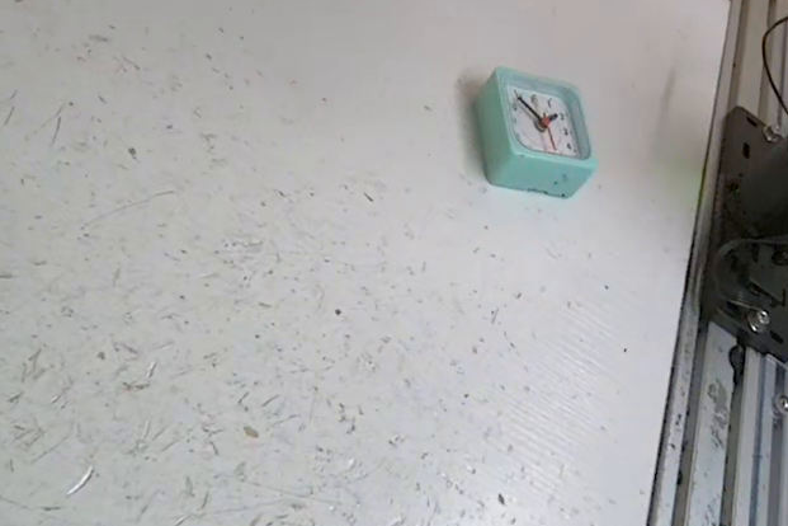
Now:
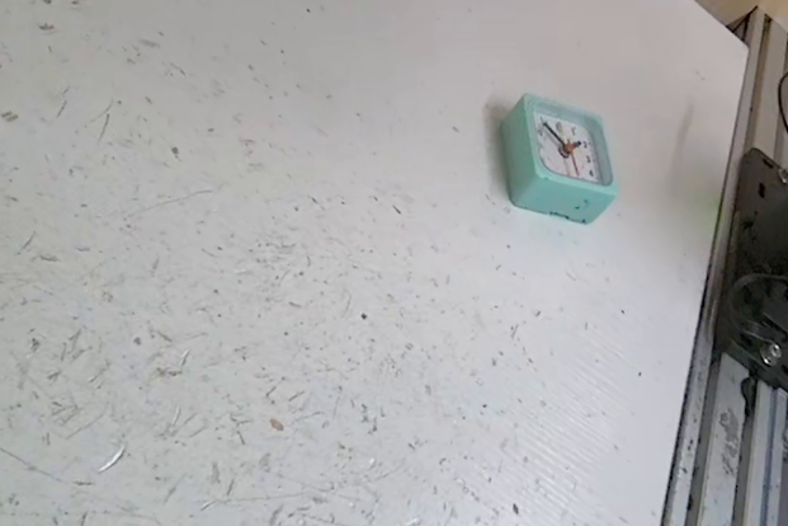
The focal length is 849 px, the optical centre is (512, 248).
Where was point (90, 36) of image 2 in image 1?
[37, 35]
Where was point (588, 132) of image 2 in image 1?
[564, 104]
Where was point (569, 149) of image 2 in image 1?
[545, 122]
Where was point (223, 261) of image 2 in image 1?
[188, 264]
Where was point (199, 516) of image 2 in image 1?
out of view
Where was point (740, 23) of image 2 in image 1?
out of view
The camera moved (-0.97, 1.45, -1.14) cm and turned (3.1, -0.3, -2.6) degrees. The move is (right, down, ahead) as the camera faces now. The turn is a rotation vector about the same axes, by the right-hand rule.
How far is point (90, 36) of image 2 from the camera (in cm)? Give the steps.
Same point in image 1: (37, 35)
Lens distortion: small, but non-square pixels can throw off triangulation
Depth ≈ 39.4 cm
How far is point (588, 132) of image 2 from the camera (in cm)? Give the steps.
Same point in image 1: (564, 104)
Lens distortion: small, but non-square pixels can throw off triangulation
Depth ≈ 51.5 cm
